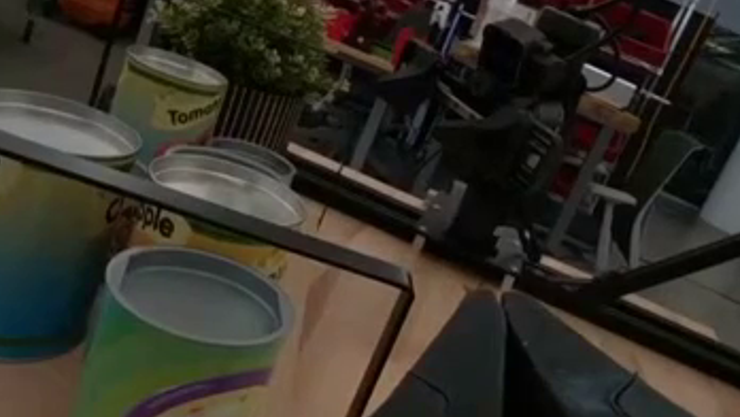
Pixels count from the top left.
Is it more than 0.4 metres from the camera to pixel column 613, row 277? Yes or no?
yes
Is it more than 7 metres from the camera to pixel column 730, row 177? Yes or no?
no
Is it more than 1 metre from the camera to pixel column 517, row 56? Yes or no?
no
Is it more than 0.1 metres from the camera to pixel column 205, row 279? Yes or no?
yes
